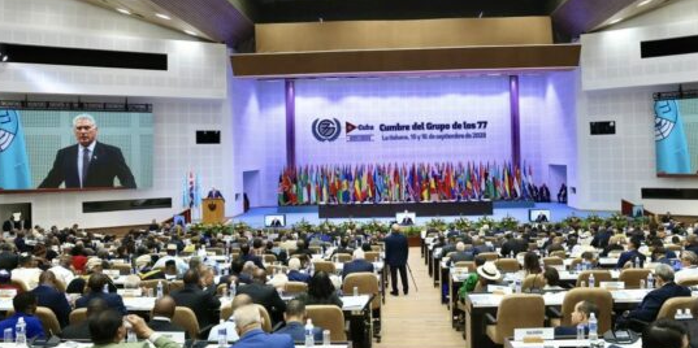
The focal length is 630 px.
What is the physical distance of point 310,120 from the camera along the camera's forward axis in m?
28.4

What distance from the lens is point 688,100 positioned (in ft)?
67.4

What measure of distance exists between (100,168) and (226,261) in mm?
12764

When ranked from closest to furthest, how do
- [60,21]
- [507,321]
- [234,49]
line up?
1. [507,321]
2. [60,21]
3. [234,49]

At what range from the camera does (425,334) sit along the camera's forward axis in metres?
8.50

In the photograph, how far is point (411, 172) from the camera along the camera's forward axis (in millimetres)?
27612

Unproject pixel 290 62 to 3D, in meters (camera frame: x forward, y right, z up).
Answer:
(22.75, -2.07, 3.97)

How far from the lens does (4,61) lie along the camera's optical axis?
2010 cm

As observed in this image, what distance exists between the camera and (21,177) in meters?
20.5

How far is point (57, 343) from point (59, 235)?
1167 centimetres

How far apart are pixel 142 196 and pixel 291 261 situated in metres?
16.0

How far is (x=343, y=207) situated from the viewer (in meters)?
22.2

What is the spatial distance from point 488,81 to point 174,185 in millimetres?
14098

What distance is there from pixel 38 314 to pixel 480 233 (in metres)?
10.4

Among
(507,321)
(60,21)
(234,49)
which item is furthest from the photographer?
(234,49)

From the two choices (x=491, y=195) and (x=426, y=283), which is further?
(x=491, y=195)

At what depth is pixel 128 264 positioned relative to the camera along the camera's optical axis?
1056 cm

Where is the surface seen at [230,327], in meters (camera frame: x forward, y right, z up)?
(4.83, -0.90, -1.18)

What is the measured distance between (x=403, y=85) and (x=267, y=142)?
260 inches

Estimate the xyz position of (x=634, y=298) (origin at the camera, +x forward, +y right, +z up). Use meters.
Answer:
(6.43, 3.02, -1.31)

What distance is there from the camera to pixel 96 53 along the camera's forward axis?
21541mm

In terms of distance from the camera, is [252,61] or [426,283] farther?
[252,61]

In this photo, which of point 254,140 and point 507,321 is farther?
point 254,140
